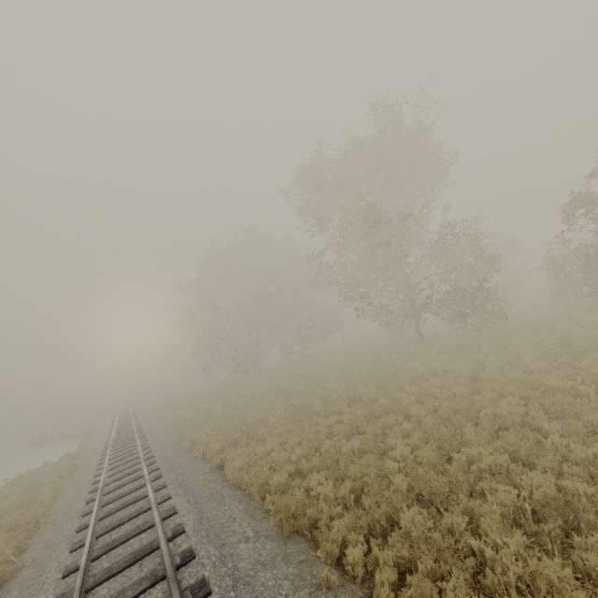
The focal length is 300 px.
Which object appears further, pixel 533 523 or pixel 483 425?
pixel 483 425

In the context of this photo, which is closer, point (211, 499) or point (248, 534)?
point (248, 534)

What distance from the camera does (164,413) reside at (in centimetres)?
2878

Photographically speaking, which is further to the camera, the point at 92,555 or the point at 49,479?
the point at 49,479

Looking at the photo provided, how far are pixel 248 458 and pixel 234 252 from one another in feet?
89.6

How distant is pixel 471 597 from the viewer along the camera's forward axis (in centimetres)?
407

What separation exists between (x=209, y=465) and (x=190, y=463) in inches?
54.1

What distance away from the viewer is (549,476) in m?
5.61

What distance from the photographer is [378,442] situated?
8781mm

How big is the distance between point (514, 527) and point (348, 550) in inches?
107

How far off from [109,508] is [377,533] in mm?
8925

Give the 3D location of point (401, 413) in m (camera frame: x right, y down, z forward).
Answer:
(3.51, 3.93, 10.26)

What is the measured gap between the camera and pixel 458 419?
8.41m

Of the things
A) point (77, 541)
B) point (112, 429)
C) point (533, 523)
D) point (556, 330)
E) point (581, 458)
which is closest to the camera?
point (533, 523)

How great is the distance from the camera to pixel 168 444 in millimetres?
16297

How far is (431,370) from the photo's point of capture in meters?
14.0

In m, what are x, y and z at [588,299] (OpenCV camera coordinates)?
(17.94, 0.03, 18.55)

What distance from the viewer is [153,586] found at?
552 cm

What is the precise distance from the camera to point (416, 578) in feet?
14.7

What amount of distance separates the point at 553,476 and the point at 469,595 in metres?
3.29

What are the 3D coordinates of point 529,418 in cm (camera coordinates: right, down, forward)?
(607, 314, 788)

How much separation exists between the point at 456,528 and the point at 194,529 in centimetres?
565

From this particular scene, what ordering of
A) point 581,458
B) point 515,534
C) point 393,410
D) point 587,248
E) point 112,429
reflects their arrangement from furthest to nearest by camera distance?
1. point 112,429
2. point 587,248
3. point 393,410
4. point 581,458
5. point 515,534
